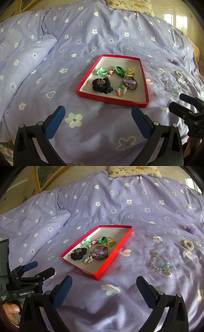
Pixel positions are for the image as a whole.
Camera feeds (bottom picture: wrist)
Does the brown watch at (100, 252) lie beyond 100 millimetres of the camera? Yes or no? yes
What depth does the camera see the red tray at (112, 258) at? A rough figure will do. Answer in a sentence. From where the picture was taken, the red tray at (112, 258) is about 233 millimetres away.
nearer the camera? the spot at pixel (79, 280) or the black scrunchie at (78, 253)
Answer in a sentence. Between the spot at pixel (79, 280) and the black scrunchie at (78, 253), the one more in the foreground is the spot at pixel (79, 280).
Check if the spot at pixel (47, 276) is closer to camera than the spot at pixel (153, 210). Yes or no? yes
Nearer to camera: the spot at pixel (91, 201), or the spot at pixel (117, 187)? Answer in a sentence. Depth-wise, of the spot at pixel (91, 201) and the spot at pixel (117, 187), the nearer is the spot at pixel (117, 187).
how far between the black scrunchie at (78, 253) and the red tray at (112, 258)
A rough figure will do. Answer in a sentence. distance from the black scrunchie at (78, 253) to the red tray at (112, 258) is roughly 143 millimetres
